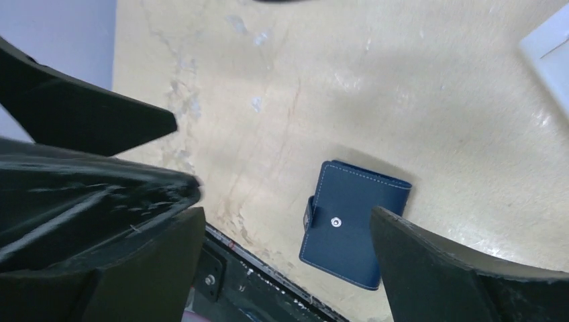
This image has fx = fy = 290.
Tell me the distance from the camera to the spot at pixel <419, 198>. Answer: 24.4 cm.
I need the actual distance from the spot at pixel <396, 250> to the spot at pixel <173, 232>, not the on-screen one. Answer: 8.5 cm.
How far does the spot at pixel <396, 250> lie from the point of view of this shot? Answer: 11.2 cm.
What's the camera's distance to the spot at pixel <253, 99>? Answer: 33.4 cm.
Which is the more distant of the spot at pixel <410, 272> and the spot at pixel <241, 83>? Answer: The spot at pixel <241, 83>.
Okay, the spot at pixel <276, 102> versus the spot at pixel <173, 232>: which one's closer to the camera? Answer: The spot at pixel <173, 232>.
